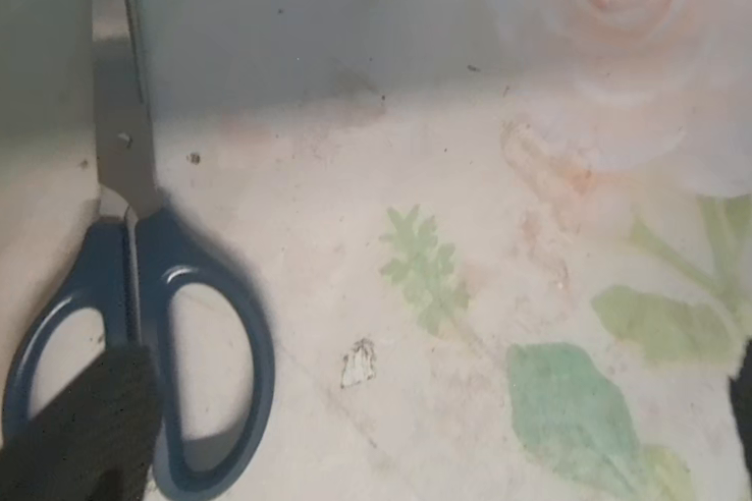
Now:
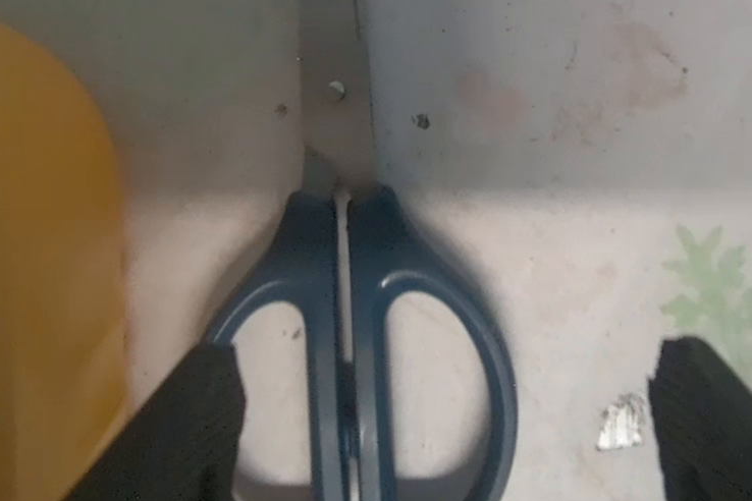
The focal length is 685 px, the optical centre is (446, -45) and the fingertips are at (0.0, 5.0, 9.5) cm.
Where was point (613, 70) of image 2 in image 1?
[333, 103]
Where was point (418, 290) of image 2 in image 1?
[194, 283]
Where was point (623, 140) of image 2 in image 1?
[343, 152]
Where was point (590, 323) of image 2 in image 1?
[330, 290]
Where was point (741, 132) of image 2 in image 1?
[426, 136]
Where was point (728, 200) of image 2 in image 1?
[420, 185]
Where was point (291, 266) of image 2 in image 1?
[91, 279]
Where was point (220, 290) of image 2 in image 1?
[35, 311]
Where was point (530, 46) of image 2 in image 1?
[272, 93]
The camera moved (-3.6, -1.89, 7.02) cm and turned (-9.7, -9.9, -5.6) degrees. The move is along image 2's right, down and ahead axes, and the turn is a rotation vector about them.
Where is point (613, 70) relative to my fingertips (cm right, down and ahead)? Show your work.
In image 1: (333, 103)
Lens distortion: small
Corrected for the turn = (333, 103) rotated by (9.7, 9.9, 5.6) degrees = (446, -22)
Parallax in x = 446 − 613 = -167 px
Pixels from centre = 446 − 446 = 0 px
Depth = (focal length × move right − pixels from centre × move ahead) / parallax = (685 × (-3.6) − 0 × 7.02) / (-167) = (-2466 − 0) / (-167) = -2466 / (-167) = 14.8 cm
Right of the camera ≈ 3.6 cm
Down from the camera ≈ 2.3 cm
Offset = (right, down, depth) − fingertips = (3.6, 2.3, 14.8) − (0.0, 5.0, 9.5) = (3.6, -2.7, 5.3) cm
Would closing now pinch that exact spot? no
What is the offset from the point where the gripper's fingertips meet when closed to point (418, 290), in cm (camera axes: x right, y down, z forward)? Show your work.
In image 1: (194, 283)
Lens distortion: small
Corrected for the turn = (194, 283) rotated by (9.7, 9.9, 5.6) degrees = (310, 121)
Parallax in y = 121 − 290 = -169 px
Pixels from centre = 121 − (-45) = 166 px
Depth = (focal length × move down − pixels from centre × move ahead) / parallax = (685 × (-1.89) − 166 × 7.02) / (-169) = (-1294.65 − 1165.32) / (-169) = -2459.97 / (-169) = 14.6 cm
Right of the camera ≈ -0.6 cm
Down from the camera ≈ 6.7 cm
Offset = (right, down, depth) − fingertips = (-0.6, 6.7, 14.6) − (0.0, 5.0, 9.5) = (-0.6, 1.7, 5.1) cm
Would closing now pinch that exact spot? no
